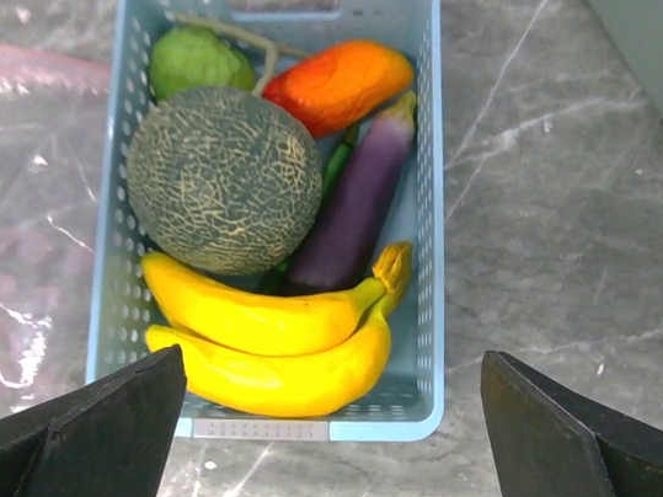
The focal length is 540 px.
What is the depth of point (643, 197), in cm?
40.3
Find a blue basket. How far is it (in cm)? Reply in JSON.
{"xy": [395, 415], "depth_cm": 33.2}
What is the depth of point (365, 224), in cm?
36.1
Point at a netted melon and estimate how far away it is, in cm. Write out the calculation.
Location: (225, 160)
Opposite edges: (131, 146), (315, 215)
Apparent size = sqrt((315 - 131)^2 + (215 - 146)^2) = 197 px
Physical size: about 11.2 cm
Depth = focal length * physical size / apparent size = 540 * 11.2 / 197 = 30.7 cm
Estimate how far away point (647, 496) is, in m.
0.065
